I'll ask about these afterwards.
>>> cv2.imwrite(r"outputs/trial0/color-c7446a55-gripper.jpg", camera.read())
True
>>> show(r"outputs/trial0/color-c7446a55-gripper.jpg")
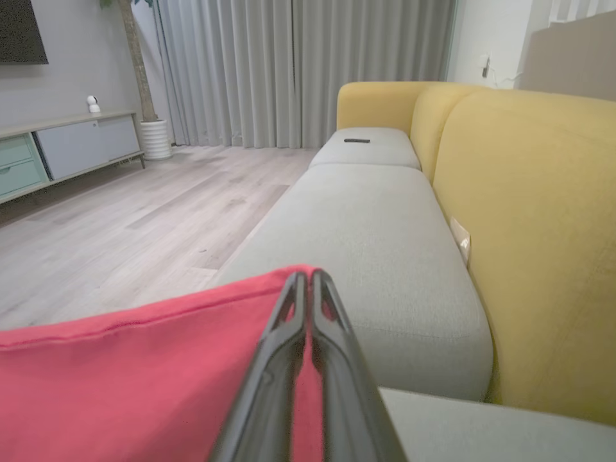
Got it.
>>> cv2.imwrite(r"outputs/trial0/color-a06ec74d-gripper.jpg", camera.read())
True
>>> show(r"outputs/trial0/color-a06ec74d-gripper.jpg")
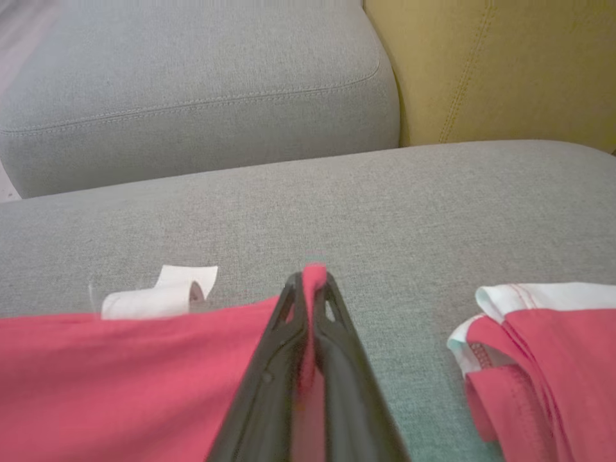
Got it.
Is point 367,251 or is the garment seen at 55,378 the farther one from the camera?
Point 367,251, it's more distant.
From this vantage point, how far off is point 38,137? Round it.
About 0.4 metres.
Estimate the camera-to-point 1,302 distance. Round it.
0.2 metres, roughly.
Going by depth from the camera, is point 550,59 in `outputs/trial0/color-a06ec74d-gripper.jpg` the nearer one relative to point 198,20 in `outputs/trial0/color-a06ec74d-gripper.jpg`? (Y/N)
Y
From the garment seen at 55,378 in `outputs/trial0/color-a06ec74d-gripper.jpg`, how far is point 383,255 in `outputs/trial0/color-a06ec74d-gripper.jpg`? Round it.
About 0.2 metres apart.
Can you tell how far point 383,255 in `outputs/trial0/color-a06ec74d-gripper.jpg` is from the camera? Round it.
That's 0.2 metres.
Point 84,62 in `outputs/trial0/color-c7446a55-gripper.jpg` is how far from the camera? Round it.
The depth is 2.6 metres.
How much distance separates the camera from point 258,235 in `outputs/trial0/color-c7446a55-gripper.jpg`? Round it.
Somewhere near 0.8 metres.
